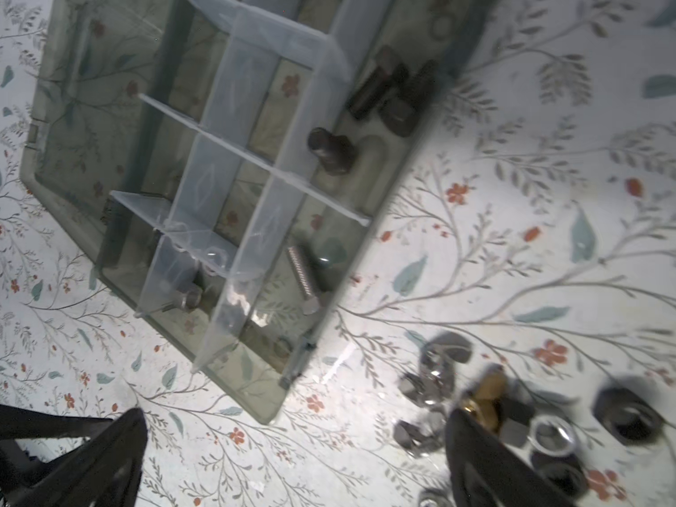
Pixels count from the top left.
> Compared with panning right, does panning the camera left carry less or more chance of the black nut at column 623, row 411 blocking the middle of the view?
less
> In a mirror-image copy of this photo, is the silver screw at column 298, row 261 to the right or left of the black nut at column 623, row 411?
right
> In a top-to-bottom list of what's in the photo, would the black nut at column 623, row 411 be placed after the silver screw at column 298, row 261?
yes
